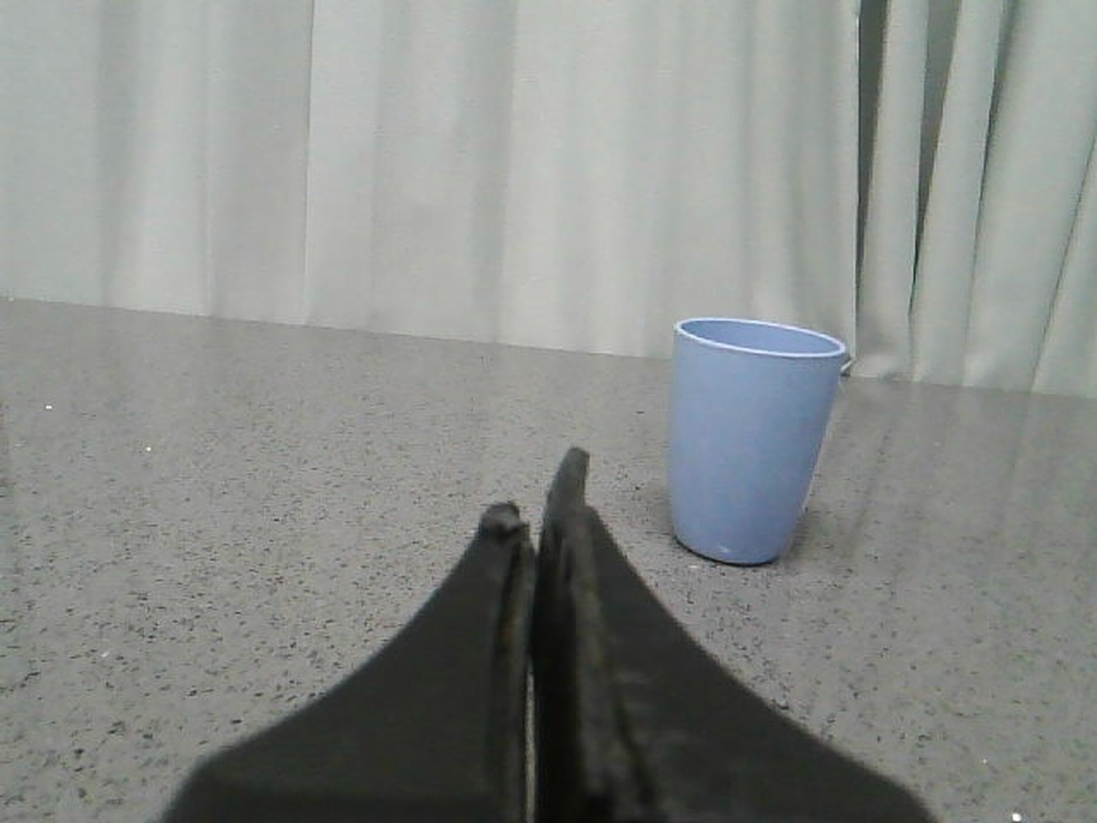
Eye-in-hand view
### Say the depth of the blue cup at pixel (756, 384).
A) 17.8 centimeters
B) 36.3 centimeters
C) 8.8 centimeters
D) 73.7 centimeters
B) 36.3 centimeters

### For a 3 centimeters opening, is the blue cup at pixel (756, 384) narrow enough?
A) Yes
B) No
B) No

### Please, the length of the blue cup at pixel (756, 384)?
A) 12.1 centimeters
B) 8.2 centimeters
A) 12.1 centimeters

